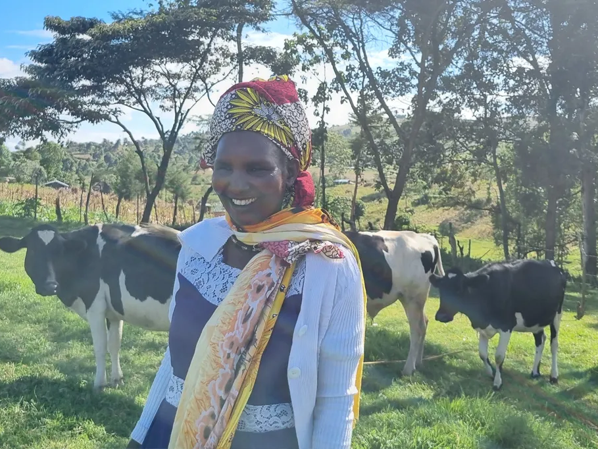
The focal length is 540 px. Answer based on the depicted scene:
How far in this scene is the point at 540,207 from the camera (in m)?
18.1

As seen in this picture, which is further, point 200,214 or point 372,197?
point 372,197

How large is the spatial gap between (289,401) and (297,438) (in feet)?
0.32

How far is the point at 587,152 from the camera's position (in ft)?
46.0

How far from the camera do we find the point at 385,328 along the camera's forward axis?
8875 millimetres

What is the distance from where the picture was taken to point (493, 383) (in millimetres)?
6463

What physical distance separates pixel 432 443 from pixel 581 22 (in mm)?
12428

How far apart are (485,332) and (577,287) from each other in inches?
433

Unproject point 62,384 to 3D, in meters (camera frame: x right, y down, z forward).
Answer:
(-2.19, 1.49, 4.93)

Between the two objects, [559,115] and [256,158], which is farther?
[559,115]

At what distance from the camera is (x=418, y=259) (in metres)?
7.61

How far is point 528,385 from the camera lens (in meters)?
6.70

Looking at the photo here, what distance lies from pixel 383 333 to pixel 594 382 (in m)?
2.87

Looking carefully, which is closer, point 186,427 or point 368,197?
point 186,427

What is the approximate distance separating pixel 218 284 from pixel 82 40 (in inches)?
662

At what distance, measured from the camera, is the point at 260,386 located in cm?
150

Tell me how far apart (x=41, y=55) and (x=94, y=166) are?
27.9 meters

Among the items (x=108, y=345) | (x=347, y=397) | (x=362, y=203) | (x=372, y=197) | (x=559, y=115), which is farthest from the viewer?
(x=372, y=197)

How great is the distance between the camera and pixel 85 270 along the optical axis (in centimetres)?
522

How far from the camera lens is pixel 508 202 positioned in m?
24.5

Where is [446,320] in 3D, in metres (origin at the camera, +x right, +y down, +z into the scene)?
(1.89, 1.23, 6.95)

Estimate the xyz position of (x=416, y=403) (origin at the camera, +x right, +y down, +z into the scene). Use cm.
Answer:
(116, 176, 530)

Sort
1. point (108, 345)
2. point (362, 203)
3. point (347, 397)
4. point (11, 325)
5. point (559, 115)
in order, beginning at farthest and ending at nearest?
point (362, 203)
point (559, 115)
point (11, 325)
point (108, 345)
point (347, 397)
